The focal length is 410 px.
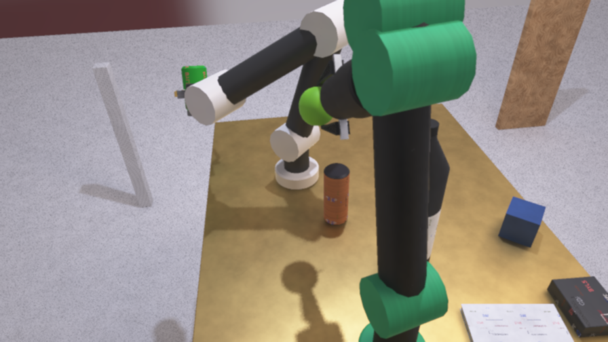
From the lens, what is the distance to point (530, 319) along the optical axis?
2.257 ft

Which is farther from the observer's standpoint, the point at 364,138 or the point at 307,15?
the point at 364,138

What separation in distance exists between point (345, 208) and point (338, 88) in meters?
0.425

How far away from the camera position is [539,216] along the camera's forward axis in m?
0.816

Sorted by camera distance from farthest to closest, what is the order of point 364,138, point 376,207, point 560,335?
point 364,138 → point 560,335 → point 376,207

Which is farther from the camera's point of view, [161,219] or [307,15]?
[161,219]

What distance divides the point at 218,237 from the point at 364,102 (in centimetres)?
56.2

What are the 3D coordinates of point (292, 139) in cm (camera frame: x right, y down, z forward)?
(-2.5, -7.0, 91.8)

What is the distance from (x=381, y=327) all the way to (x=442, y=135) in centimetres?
77.4

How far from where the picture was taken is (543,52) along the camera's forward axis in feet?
8.047

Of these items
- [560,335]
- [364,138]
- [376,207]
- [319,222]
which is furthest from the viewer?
[364,138]

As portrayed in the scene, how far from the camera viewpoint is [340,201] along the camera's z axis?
857mm

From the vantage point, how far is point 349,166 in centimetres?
107.5

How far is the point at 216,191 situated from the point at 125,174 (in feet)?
5.508

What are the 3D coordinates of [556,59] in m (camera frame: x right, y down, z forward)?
(1.517, -0.672, 2.490)

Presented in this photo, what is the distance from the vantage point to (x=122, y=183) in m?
2.387

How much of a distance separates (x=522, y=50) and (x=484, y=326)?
87.59 inches

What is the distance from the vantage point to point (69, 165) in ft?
8.374

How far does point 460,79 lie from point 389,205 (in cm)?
16.0

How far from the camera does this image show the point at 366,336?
2.128 ft

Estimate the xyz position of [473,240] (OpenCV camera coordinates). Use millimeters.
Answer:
(349, 144, 854)

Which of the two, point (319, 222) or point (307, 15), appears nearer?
point (307, 15)

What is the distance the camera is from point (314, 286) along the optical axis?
0.772 m
